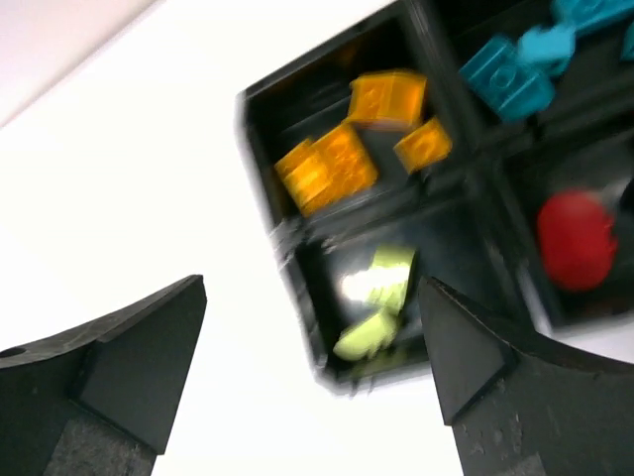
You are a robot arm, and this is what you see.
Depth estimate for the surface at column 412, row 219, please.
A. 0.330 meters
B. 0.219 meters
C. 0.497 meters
A
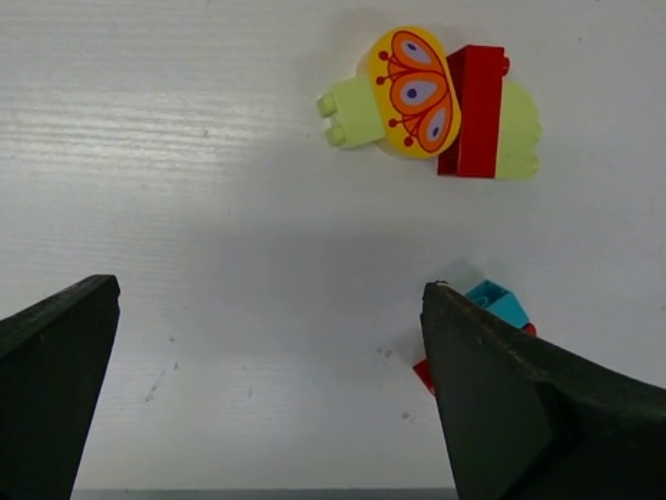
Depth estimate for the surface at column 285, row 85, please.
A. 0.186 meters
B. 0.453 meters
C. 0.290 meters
C
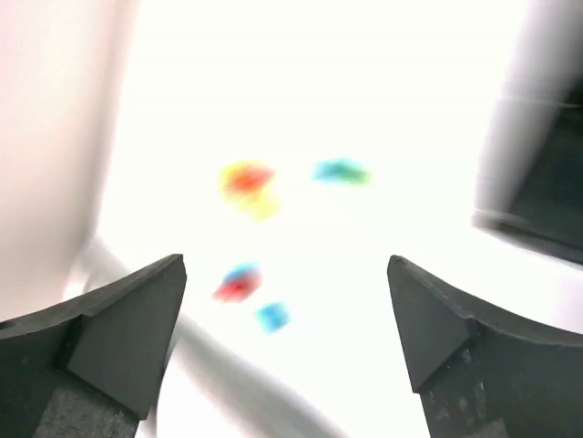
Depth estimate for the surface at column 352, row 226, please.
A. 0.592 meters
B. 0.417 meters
B
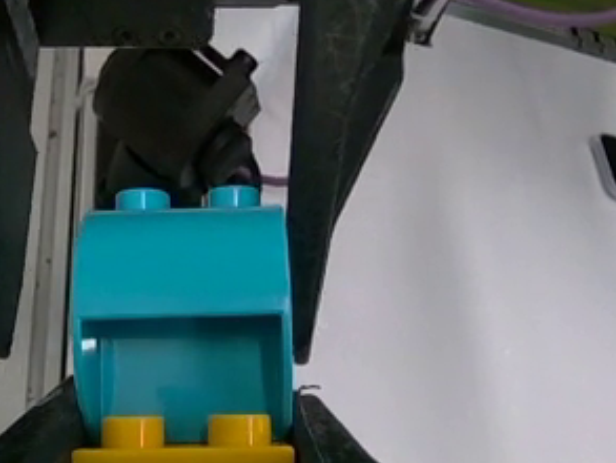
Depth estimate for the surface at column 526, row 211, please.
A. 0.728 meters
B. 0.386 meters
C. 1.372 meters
A
